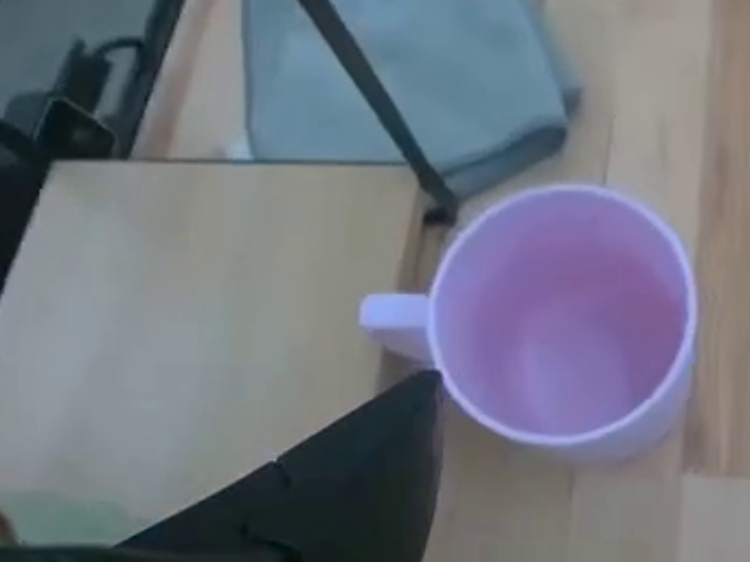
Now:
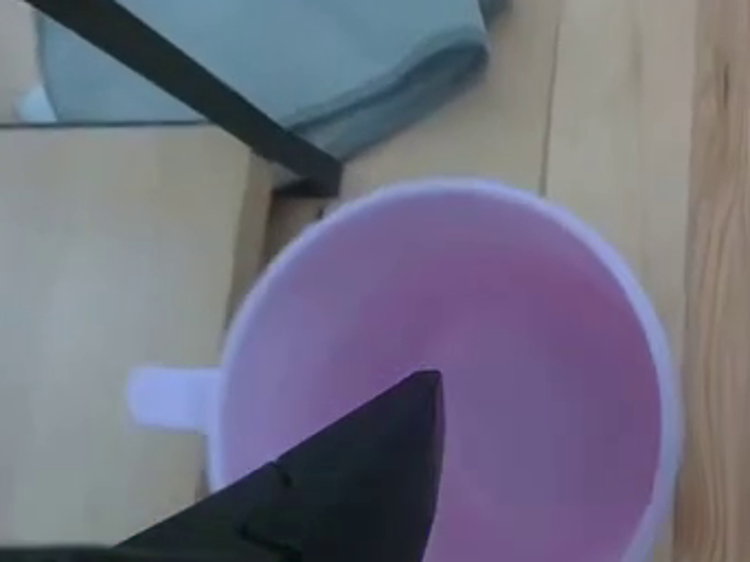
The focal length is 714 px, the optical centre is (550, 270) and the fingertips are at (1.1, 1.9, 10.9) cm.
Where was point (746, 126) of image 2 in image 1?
[737, 193]
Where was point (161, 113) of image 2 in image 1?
[338, 154]
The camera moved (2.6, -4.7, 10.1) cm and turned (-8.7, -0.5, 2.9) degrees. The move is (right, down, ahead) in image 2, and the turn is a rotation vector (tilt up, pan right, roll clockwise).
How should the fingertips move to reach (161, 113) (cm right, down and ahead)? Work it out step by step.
Match in image 1: (338, 154)
Lens distortion: small
Without the rotation = (338, 154) rotated by (8.7, 0.5, -2.9) degrees = (329, 51)
Disparity in x = 329 - 161 = 168 px
Pixels from centre = 329 - 550 = -221 px
Depth = (focal length * move right - pixels from centre * move ahead) / disparity = (714 * 2.6 - (-221) * 10.1) / 168 = (1856.4 - (-2232.1)) / 168 = 4088.5 / 168 = 24.3 cm
Right of the camera ≈ -13.4 cm
Down from the camera ≈ -5.4 cm
Offset = (right, down, depth) - fingertips = (-13.4, -5.4, 24.3) - (1.1, 1.9, 10.9) = (-14.5, -7.3, 13.4) cm
Between the fingers? no
